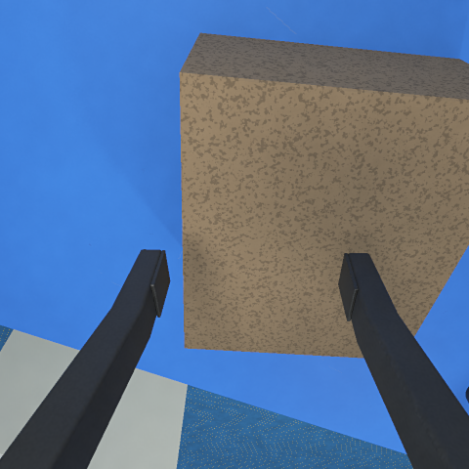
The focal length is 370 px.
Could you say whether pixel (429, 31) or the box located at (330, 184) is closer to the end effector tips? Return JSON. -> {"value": "box located at (330, 184)"}
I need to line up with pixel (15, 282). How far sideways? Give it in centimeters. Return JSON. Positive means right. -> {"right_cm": -20.3}
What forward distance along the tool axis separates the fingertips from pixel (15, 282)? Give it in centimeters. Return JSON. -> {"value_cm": 12.1}
